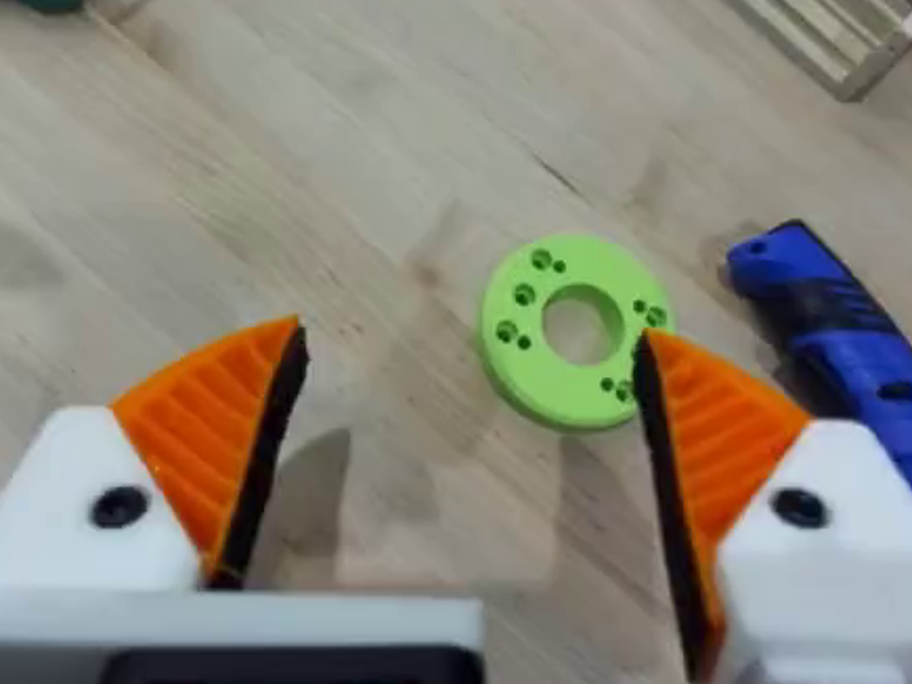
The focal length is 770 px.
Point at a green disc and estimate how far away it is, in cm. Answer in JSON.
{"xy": [579, 267], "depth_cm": 34.4}
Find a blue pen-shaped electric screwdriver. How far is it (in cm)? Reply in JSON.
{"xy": [854, 357], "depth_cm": 33.0}
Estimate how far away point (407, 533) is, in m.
0.318
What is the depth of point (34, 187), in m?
0.343
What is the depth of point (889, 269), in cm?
38.9
